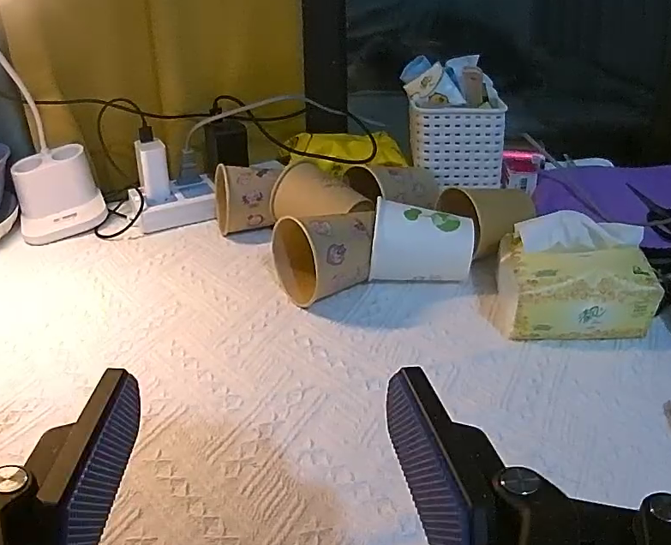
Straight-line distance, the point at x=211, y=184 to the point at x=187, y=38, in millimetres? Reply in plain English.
The direct distance between the point at x=211, y=184 and the point at x=187, y=38 works out to 168 millimetres.
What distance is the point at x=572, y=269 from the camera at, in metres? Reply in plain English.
The point at x=572, y=269 has a depth from the camera of 0.361 metres.
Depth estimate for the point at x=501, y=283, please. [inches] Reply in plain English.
The camera sees the point at x=501, y=283 at a depth of 15.9 inches.
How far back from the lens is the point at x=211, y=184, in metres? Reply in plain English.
The point at x=211, y=184 has a depth from the camera of 0.577 metres.
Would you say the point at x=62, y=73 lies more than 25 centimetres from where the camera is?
Yes
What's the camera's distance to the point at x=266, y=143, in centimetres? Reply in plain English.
The point at x=266, y=143 is at a depth of 59.2 centimetres.
